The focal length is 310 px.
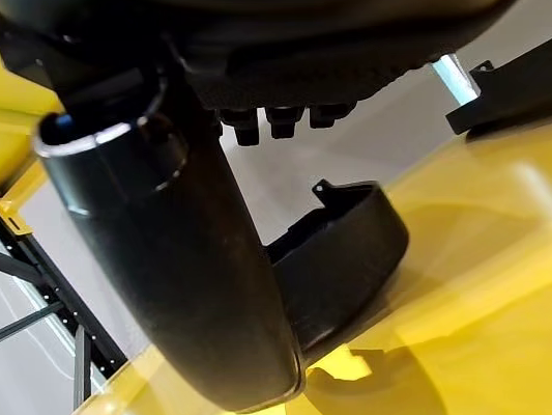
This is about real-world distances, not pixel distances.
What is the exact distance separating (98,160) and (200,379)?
0.058 meters

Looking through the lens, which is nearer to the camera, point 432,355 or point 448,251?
point 432,355

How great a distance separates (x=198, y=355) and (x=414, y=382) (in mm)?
71

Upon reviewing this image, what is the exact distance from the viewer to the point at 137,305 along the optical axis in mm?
63

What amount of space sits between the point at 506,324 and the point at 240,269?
8.6cm

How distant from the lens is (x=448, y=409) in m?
0.087

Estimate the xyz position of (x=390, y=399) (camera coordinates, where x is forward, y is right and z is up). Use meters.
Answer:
(0.099, 0.036, -0.061)

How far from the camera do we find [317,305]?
0.357ft

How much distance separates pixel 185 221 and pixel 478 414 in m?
0.089

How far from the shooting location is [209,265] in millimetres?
61

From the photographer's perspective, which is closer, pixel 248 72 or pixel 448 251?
pixel 248 72

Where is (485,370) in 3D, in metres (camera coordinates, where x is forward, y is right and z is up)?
(0.089, 0.059, -0.046)

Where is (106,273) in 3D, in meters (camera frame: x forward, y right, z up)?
(0.061, -0.035, -0.013)

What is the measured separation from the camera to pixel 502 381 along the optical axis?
0.084 meters

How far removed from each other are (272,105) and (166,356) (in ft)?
0.209

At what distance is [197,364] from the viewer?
0.236 ft

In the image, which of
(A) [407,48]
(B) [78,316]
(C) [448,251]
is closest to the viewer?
(A) [407,48]

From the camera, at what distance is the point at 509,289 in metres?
0.107

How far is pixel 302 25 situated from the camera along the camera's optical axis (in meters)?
0.048

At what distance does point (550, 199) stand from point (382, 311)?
82 millimetres

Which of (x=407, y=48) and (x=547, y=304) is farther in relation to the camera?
(x=547, y=304)

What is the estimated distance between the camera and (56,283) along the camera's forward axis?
65.3 cm

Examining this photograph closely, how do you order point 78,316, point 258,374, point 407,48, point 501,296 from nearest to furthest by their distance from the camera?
point 407,48 → point 258,374 → point 501,296 → point 78,316
